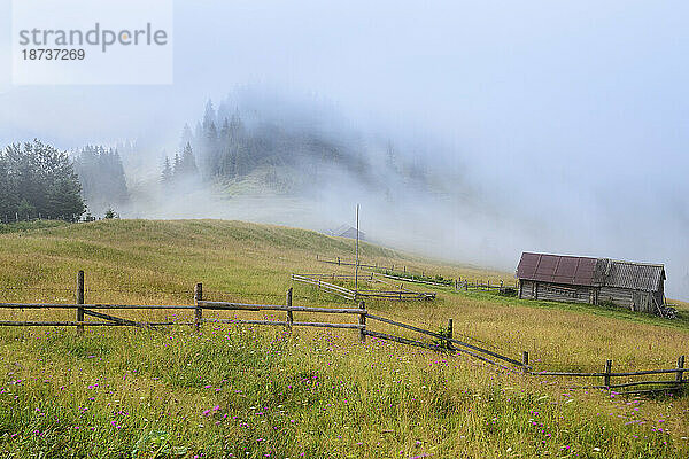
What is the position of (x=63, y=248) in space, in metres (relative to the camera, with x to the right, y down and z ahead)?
(-21.74, 1.47, 35.41)

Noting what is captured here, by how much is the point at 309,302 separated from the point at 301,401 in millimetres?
20006

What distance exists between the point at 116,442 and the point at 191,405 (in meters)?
1.30

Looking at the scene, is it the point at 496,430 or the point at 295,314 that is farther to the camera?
the point at 295,314

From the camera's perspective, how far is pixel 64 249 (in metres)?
35.2

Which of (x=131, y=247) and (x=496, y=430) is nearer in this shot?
(x=496, y=430)

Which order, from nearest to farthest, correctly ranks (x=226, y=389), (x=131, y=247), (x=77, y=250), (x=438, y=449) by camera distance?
(x=438, y=449) → (x=226, y=389) → (x=77, y=250) → (x=131, y=247)

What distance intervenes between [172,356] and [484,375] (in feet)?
19.7

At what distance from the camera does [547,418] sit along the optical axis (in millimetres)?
7023

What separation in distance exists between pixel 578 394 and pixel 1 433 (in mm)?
9569

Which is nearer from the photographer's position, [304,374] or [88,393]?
[88,393]

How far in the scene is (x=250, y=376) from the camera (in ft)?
26.2

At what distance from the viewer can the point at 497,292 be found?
4928cm

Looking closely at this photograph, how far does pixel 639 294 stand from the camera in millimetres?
43562

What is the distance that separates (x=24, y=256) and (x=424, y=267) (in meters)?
59.2

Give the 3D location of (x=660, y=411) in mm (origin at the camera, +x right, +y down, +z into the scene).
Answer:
(6654, 3828, 9617)

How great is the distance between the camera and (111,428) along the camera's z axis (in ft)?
18.9

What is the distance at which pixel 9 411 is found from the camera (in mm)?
5922

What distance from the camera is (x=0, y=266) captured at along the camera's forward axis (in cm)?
2367

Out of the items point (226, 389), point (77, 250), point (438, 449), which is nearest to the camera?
point (438, 449)

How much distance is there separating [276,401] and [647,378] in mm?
14625

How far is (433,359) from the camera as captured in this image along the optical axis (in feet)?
34.1

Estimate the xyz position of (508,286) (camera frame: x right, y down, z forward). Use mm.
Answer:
(19045, 6616, 53219)
